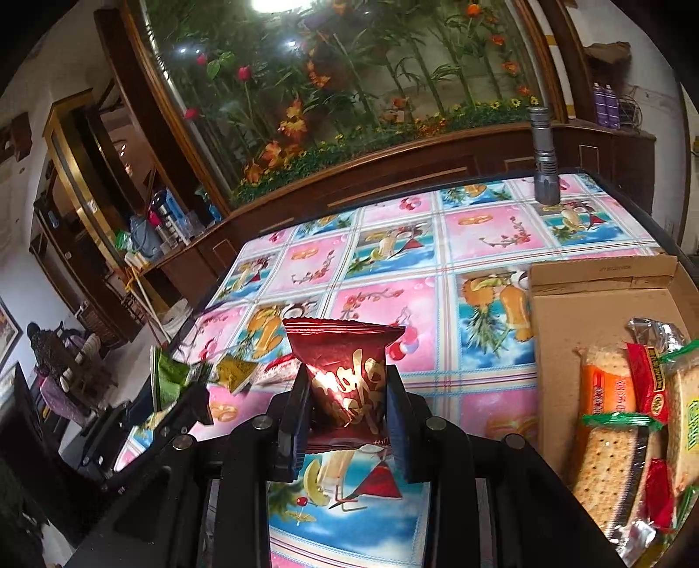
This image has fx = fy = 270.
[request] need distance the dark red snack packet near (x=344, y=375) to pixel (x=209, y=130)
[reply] 1.52m
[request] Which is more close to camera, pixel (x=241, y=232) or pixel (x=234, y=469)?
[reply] pixel (x=234, y=469)
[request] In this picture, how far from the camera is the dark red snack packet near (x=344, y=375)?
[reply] 0.10m
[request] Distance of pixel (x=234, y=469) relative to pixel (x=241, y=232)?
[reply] 1.49m
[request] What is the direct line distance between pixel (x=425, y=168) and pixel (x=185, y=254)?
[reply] 1.34m
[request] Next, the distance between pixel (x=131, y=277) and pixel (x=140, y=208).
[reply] 0.54m
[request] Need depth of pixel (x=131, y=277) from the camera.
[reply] 1.54m
